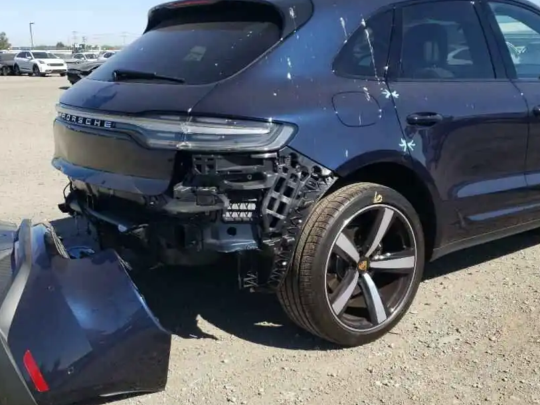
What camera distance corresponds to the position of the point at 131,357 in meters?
2.88

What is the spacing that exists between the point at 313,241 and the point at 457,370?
0.97 m

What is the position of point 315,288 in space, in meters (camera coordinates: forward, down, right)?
(3.20, 0.41, 0.22)

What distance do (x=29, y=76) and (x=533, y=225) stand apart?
127 ft

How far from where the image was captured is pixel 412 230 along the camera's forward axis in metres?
3.56

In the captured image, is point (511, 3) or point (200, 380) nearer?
point (200, 380)

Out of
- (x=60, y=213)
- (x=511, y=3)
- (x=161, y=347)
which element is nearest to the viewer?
(x=161, y=347)

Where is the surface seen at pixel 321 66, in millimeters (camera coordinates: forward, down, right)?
(3262, -654, 251)

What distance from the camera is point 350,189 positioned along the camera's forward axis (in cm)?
331

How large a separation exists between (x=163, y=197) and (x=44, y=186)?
4.57m

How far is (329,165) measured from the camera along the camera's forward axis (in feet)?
10.3

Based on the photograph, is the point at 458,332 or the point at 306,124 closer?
the point at 306,124

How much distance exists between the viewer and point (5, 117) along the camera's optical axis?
1342cm

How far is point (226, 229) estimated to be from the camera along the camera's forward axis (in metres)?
2.99

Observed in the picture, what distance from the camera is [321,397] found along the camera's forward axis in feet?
9.93

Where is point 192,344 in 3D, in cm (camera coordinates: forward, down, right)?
(360, 76, -41)

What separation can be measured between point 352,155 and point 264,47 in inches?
25.9

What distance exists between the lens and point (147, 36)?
3.95m

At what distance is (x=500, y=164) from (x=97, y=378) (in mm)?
2581

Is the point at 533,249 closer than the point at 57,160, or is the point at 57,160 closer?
the point at 57,160

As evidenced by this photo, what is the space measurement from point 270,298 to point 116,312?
1.48 meters

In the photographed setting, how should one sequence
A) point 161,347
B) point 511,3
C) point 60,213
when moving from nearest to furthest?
point 161,347 → point 511,3 → point 60,213

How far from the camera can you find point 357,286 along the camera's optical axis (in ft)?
11.4
